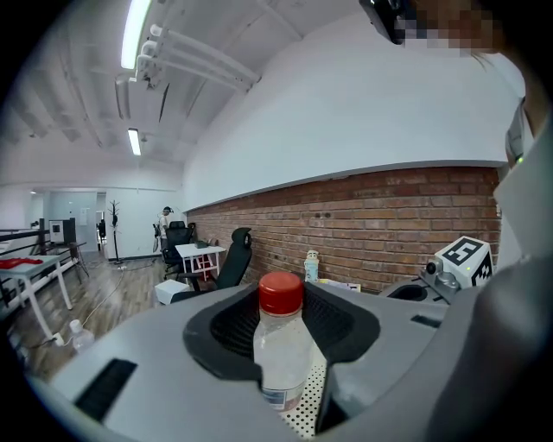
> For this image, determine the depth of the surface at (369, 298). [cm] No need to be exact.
Roughly 7 cm from the viewpoint.
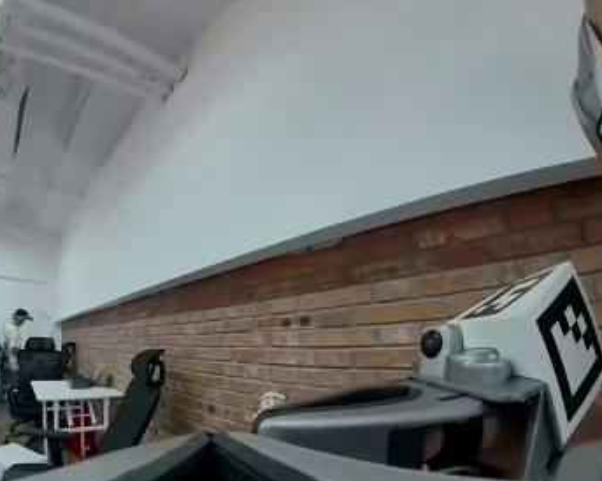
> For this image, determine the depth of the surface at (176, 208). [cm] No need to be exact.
Roughly 122 cm from the viewpoint.
